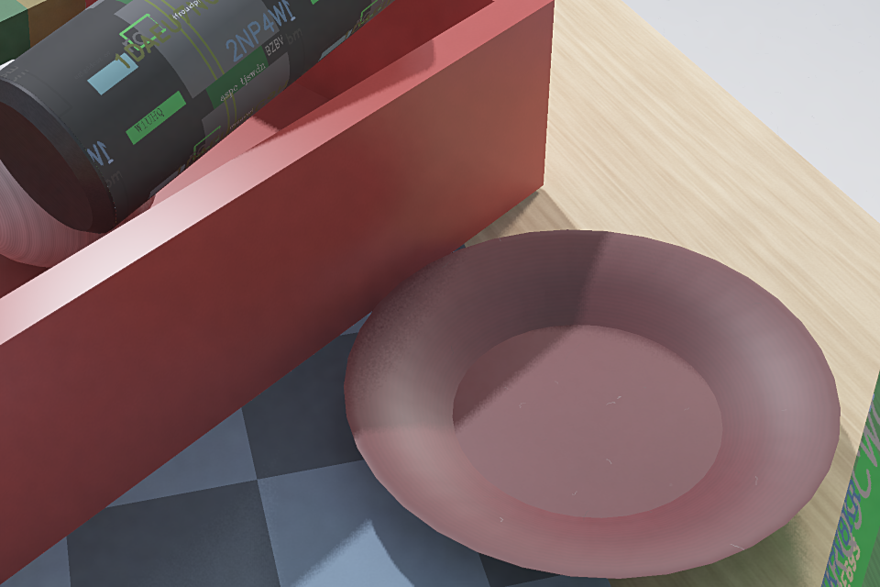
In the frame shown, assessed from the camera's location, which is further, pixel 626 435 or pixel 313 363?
pixel 313 363

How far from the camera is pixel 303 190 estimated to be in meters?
0.424

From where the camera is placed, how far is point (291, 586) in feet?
1.301

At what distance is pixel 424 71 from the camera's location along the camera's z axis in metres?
0.451

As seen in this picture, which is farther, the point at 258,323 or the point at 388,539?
the point at 258,323

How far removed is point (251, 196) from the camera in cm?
40.7

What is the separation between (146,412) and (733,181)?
0.237m

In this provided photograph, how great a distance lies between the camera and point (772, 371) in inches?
17.40

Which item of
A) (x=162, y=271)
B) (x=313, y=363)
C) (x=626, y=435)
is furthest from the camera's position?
(x=313, y=363)

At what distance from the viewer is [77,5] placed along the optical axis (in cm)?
54.8

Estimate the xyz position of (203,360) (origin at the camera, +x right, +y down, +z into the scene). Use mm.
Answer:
(-67, 19, 423)

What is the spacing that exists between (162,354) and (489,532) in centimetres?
10.1

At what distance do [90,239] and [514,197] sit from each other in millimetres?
147

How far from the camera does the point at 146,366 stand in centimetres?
40.4

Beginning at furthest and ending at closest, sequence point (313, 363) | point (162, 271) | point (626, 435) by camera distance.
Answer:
point (313, 363), point (626, 435), point (162, 271)

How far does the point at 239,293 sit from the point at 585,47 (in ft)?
0.787

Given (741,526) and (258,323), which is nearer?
(741,526)

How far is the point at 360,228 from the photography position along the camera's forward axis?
0.455 m

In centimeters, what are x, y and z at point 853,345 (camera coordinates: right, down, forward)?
(13.1, 1.6, 47.1)

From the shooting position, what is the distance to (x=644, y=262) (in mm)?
477

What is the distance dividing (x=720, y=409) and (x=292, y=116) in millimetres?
208

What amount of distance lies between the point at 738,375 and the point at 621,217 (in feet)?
0.308

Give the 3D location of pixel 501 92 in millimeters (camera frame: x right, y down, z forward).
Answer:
(20, -65, 483)
